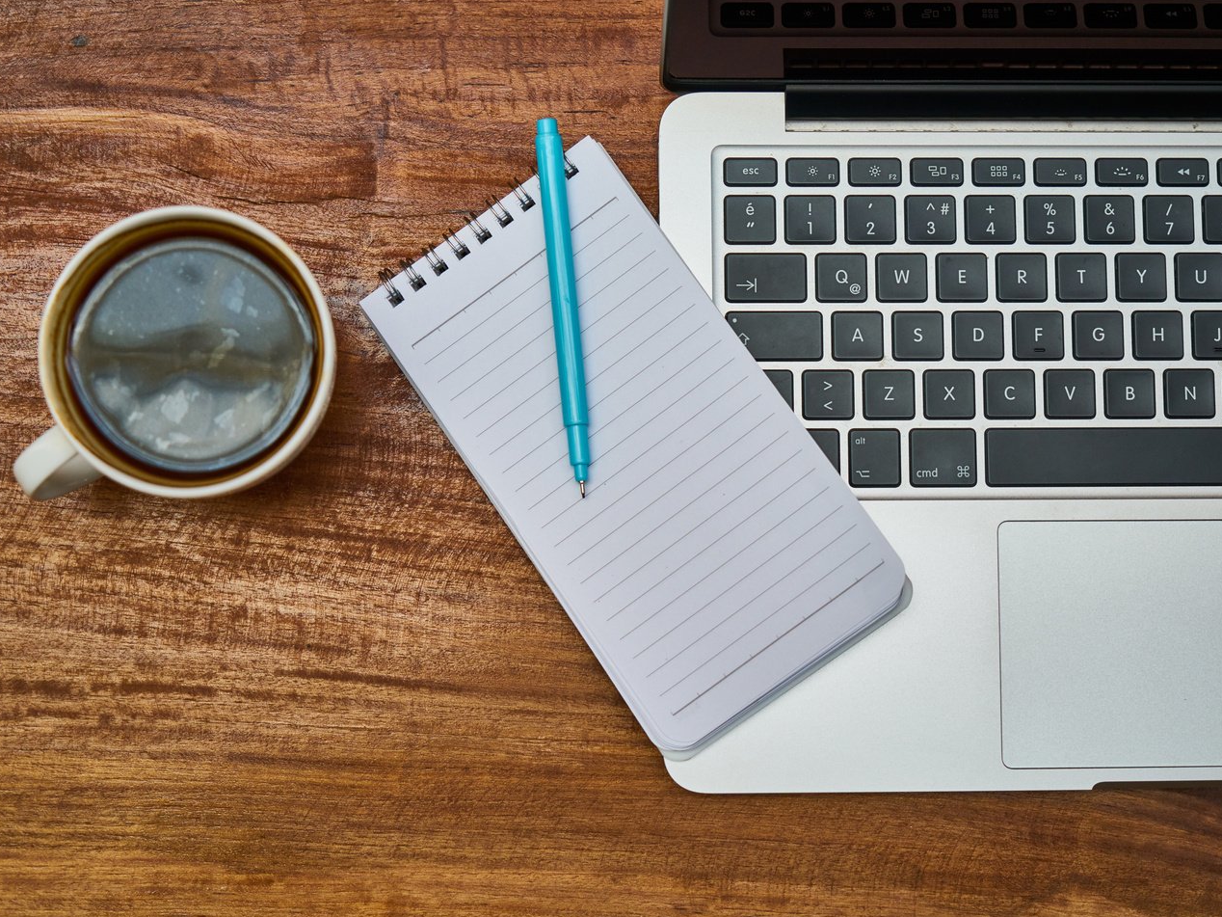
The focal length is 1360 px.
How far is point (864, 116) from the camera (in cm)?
44.5
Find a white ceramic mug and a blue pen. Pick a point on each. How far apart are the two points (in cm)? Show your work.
White ceramic mug: pixel (76, 429), depth ≈ 39.3 cm
Blue pen: pixel (563, 296), depth ≈ 42.8 cm
Offset across the image ≈ 14.5 cm
Depth offset = 42.8 - 39.3 = 3.5 cm
Straight-line distance = √(offset across the image² + depth offset²) = √(14.5² + 3.5²) = 14.9 cm
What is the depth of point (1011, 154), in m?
0.44
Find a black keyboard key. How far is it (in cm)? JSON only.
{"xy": [1131, 455], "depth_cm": 43.5}
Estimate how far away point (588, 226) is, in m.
0.44
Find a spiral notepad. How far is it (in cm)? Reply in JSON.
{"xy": [668, 458], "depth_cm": 43.3}
